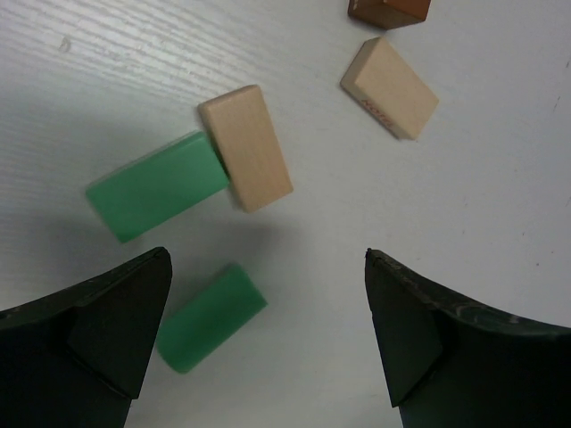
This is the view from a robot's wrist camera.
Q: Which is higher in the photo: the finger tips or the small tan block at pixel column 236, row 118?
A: the small tan block at pixel column 236, row 118
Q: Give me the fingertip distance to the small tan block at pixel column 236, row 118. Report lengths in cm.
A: 6.9 centimetres
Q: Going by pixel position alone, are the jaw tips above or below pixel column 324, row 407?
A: above
